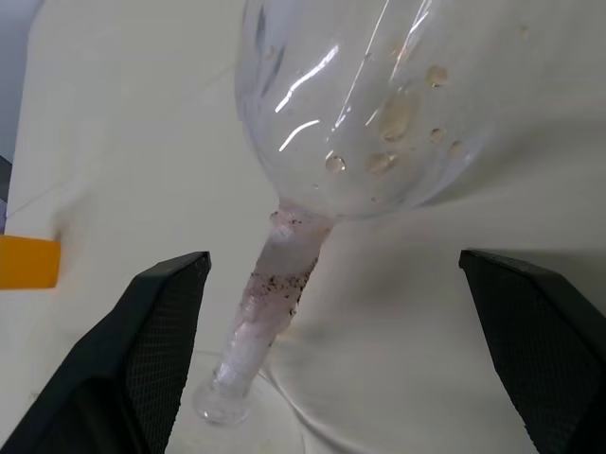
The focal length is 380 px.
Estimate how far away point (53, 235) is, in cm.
45.2
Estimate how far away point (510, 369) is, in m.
0.08
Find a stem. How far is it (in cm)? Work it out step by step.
Location: (289, 255)
Edges: (240, 308), (285, 327)
Apparent span = √((285 - 240)² + (327 - 308)²) = 49 px
Real span ≈ 1.6 cm
Distance from the camera = focal length × real span / apparent span = 380 × 1.6 / 49 = 12.4 cm
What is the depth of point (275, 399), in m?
0.17
